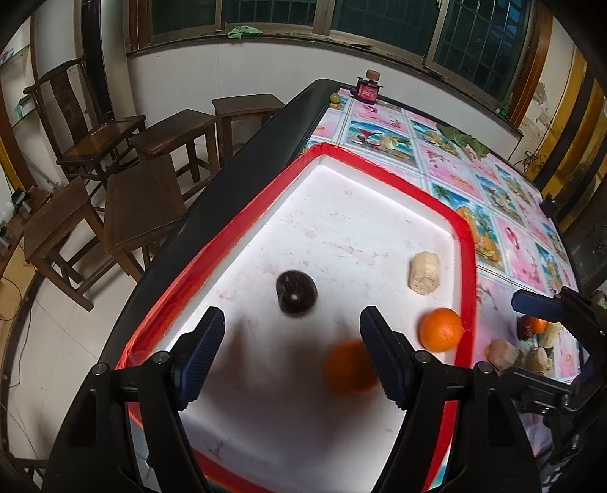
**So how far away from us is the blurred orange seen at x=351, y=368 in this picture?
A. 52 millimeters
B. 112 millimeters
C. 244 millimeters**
B. 112 millimeters

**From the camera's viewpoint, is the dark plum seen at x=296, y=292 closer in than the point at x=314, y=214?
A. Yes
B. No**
A. Yes

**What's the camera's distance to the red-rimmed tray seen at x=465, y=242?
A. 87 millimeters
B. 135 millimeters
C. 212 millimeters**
C. 212 millimeters

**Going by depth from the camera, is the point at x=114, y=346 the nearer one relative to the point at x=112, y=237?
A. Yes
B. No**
A. Yes

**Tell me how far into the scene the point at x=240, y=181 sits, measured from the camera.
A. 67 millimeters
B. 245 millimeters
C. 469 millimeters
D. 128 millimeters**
B. 245 millimeters

